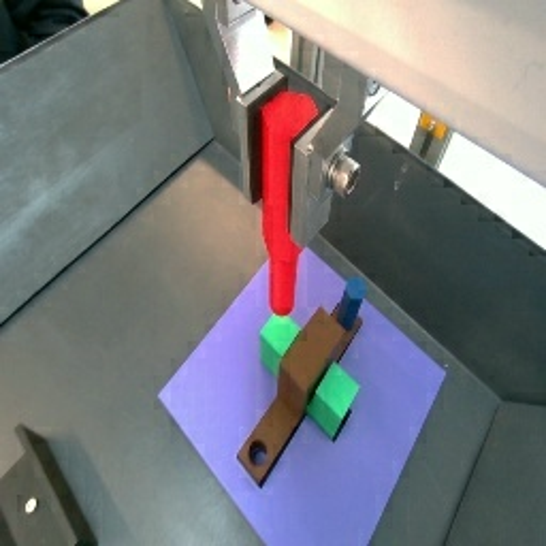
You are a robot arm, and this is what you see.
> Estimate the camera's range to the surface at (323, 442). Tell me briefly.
34.4 cm or so.
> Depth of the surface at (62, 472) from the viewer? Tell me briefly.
The surface at (62, 472) sits about 38.1 cm away.
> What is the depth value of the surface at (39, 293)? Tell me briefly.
47.9 cm, roughly.
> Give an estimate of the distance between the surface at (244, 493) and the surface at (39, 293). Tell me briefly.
About 37.2 cm apart.
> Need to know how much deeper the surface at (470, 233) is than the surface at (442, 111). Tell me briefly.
I'd say 28.3 cm.
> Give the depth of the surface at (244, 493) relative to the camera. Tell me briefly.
I'd say 32.4 cm.
